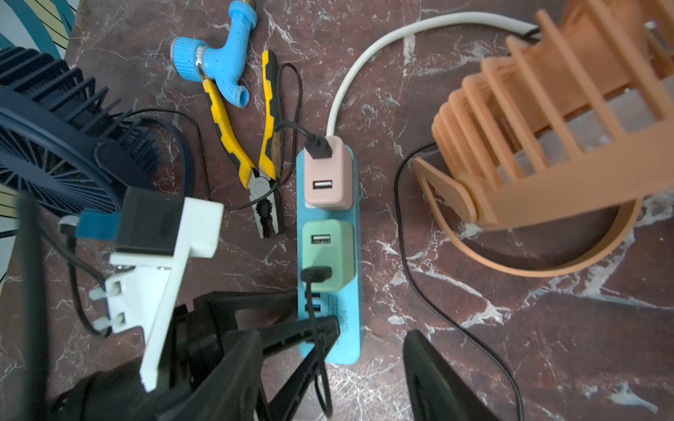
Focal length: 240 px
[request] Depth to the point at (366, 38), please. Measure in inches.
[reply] 9.1 in
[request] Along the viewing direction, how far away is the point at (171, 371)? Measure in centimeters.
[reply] 11.6 cm
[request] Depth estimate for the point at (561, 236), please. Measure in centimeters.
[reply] 17.9 cm
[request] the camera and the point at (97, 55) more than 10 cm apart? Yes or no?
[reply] Yes
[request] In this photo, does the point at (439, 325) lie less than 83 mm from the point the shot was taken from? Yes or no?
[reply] No
